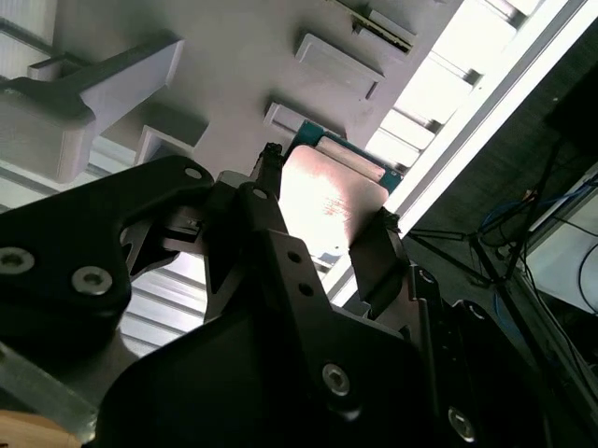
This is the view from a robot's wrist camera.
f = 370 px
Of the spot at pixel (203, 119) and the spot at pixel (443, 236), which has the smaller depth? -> spot at pixel (203, 119)
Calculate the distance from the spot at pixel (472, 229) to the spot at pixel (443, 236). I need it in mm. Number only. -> 130
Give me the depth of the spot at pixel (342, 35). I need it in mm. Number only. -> 230
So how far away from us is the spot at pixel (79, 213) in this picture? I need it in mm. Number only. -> 75
